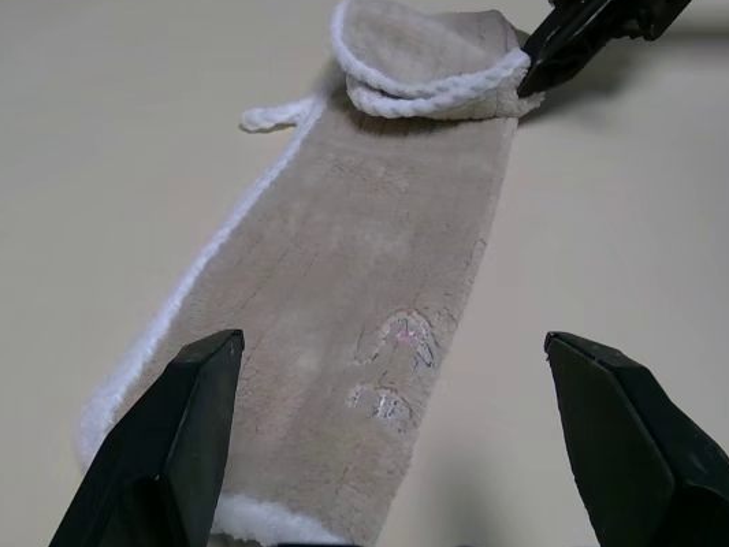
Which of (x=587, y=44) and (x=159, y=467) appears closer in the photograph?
(x=159, y=467)

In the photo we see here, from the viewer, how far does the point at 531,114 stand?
11.37 inches

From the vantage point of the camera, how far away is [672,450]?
77 mm

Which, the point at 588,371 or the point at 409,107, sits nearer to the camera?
the point at 588,371

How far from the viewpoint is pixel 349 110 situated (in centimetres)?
27.8

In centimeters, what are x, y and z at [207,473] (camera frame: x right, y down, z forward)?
(-2.6, 3.4, 8.7)

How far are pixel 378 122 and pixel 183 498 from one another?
0.745 ft

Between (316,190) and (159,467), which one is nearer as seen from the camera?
(159,467)

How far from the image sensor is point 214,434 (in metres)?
0.093

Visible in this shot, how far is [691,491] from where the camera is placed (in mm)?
72

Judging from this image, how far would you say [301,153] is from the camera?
0.256 metres

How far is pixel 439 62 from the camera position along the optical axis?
0.892 feet

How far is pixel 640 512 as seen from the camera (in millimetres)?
80

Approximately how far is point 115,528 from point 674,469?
7.5 centimetres

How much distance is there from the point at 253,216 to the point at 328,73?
0.391 feet

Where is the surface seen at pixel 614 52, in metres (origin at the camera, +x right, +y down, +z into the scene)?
(0.151, -0.133, 0.327)

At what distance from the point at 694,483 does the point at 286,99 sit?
26.9cm
